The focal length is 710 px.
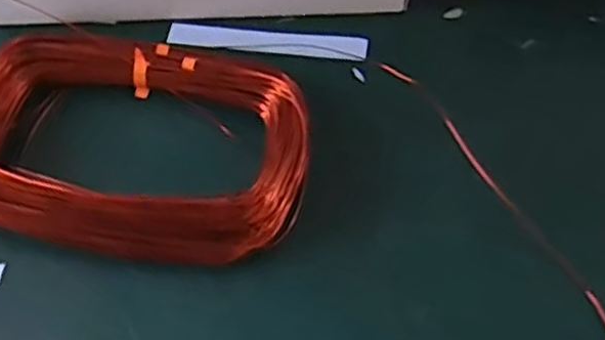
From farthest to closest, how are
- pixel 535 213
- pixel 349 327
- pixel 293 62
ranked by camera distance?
pixel 293 62, pixel 535 213, pixel 349 327

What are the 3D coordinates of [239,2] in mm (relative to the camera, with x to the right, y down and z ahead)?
(-35, -92, 393)

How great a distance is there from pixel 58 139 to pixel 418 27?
0.203 m

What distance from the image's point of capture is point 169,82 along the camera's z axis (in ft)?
1.204

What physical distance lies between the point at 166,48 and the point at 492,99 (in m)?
0.175

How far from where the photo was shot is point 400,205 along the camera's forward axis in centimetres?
34.7

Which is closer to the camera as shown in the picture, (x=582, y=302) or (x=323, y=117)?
(x=582, y=302)

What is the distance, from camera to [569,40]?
394mm

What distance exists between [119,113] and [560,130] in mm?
227

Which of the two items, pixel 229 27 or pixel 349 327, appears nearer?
pixel 349 327

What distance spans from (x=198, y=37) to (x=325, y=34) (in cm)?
7.1

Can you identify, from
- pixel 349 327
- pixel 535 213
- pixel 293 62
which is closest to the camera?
pixel 349 327

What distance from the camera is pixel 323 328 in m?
0.311

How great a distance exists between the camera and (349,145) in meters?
0.364

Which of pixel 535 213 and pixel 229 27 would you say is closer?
pixel 535 213

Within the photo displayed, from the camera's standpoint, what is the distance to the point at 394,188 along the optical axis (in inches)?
13.86

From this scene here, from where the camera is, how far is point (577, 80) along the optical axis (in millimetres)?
381

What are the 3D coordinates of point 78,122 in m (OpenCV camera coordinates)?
(-0.118, -0.025, 0.370)

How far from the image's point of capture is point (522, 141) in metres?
0.363

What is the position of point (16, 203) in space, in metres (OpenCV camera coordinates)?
(-0.136, 0.016, 0.332)

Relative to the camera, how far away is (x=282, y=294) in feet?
1.051

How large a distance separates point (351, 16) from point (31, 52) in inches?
6.88

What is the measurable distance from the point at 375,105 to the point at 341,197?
0.188 feet
